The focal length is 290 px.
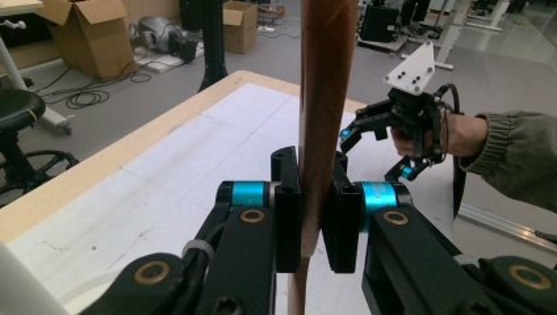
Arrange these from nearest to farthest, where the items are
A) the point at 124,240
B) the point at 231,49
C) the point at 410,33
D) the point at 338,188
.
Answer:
1. the point at 338,188
2. the point at 124,240
3. the point at 231,49
4. the point at 410,33

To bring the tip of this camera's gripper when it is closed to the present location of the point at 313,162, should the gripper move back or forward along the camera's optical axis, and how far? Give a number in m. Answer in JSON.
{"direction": "back", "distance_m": 0.037}

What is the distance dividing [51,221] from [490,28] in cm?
539.0

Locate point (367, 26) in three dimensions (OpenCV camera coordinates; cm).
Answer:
(93.9, -138.4, 301.4)

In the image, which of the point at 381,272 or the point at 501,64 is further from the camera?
the point at 501,64

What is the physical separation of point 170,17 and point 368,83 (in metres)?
2.19

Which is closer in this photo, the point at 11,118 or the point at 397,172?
the point at 397,172

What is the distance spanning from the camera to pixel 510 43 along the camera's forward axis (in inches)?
150.17

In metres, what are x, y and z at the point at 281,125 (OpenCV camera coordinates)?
(0.006, -0.067, 0.601)

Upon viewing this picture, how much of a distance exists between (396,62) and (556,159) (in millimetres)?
2809

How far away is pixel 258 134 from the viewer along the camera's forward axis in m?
0.57

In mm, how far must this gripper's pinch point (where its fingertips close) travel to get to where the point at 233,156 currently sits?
406

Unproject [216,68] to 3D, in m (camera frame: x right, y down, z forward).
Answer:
(-0.334, -0.470, 1.516)

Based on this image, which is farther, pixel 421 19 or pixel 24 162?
pixel 421 19

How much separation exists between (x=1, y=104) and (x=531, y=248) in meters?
2.11

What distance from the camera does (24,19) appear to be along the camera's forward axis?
2008 mm

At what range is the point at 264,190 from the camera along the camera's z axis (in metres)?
0.09

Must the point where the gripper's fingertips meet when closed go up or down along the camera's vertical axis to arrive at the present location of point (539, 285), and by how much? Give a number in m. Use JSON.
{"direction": "down", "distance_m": 0.016}

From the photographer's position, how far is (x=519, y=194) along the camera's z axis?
15.52 inches

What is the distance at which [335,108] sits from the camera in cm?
6.6

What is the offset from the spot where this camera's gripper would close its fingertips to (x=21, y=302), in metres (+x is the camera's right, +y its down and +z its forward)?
(-0.137, 0.065, 0.028)

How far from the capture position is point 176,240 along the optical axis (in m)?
0.37

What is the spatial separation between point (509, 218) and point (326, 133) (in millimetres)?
1693

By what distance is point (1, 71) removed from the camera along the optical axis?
5.533 ft

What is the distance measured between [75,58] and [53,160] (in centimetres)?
126.6

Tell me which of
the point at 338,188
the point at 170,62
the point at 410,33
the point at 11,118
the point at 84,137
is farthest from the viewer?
the point at 410,33

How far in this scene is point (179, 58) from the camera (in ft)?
7.80
